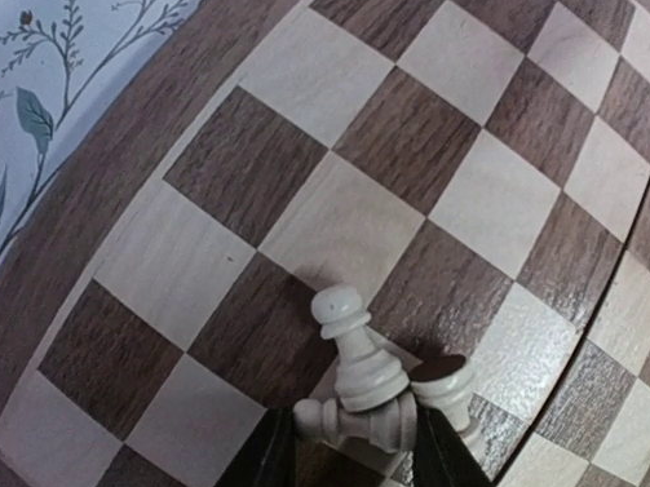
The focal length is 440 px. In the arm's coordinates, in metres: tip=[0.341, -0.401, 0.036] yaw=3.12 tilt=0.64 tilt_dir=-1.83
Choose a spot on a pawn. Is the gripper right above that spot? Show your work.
Pawn: at (372, 379)
Spot straight below the gripper: (354, 428)
Error right in the image: about 0.002 m
Error up in the image: about 0.015 m
Image right, in the arm's axes = (cos(yaw), sin(yaw)) = (cos(3.12), sin(3.12)) = (-1.000, 0.022)
Image up, in the arm's axes = (-sin(yaw), cos(yaw)) = (-0.022, -1.000)
Move = error right * image right + error up * image up = 0.002 * (-1.000, 0.022) + 0.015 * (-0.022, -1.000) = (-0.002, -0.015) m
Target = tip + move = (0.341, -0.401) + (-0.002, -0.015) = (0.339, -0.416) m
Distance to move = sqrt((-0.002)^2 + (-0.015)^2) = 0.015 m
Lined up (within 0.02 m)? 0.015 < 0.02, so yes
